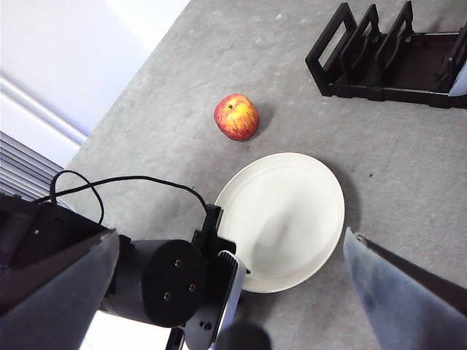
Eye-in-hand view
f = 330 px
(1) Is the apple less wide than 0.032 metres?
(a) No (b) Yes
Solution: (a) No
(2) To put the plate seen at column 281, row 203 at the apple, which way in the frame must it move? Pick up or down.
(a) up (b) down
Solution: (a) up
